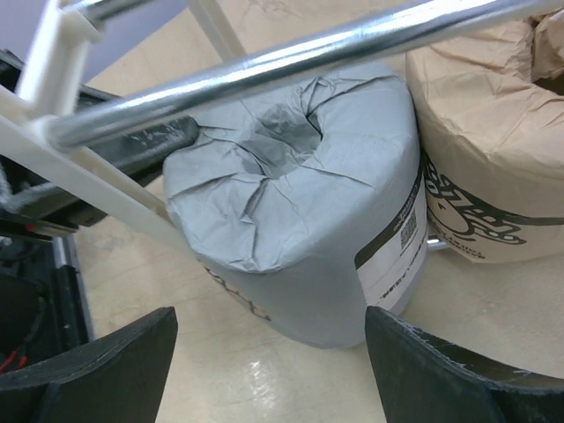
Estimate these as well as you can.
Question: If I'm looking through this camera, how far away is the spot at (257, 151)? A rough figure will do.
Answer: Depth: 148 millimeters.

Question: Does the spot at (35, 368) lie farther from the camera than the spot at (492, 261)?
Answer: No.

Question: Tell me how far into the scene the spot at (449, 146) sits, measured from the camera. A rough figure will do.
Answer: Depth: 128 millimeters.

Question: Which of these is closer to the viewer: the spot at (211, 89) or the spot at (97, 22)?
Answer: Pretty sure it's the spot at (211, 89).

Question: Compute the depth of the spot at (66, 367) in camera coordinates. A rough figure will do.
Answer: I'd say 78 millimeters.

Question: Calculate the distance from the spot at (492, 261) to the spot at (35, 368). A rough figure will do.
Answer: About 201 millimeters.

